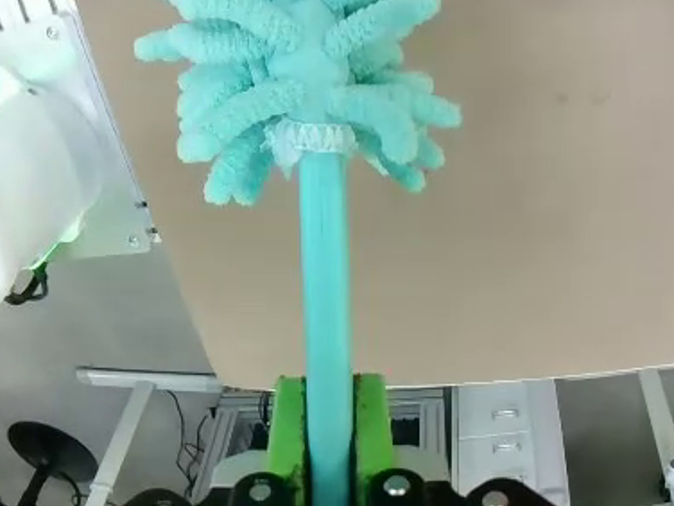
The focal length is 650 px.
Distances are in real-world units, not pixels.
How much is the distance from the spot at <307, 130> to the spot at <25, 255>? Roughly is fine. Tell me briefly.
My estimate is 411 mm.
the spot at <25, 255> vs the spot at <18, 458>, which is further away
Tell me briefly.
I think the spot at <18, 458>.
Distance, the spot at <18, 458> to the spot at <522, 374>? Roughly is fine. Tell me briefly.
Somewhere around 2446 mm.
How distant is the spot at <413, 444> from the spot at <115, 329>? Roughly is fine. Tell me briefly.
roughly 899 mm
